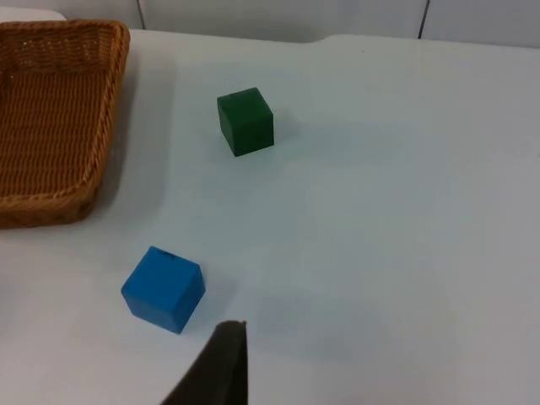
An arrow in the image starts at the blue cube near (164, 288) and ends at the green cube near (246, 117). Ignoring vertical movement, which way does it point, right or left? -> right
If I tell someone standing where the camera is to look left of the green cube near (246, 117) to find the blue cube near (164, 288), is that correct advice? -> yes
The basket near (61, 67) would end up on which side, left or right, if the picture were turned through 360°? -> left
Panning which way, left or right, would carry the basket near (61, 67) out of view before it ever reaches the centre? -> right
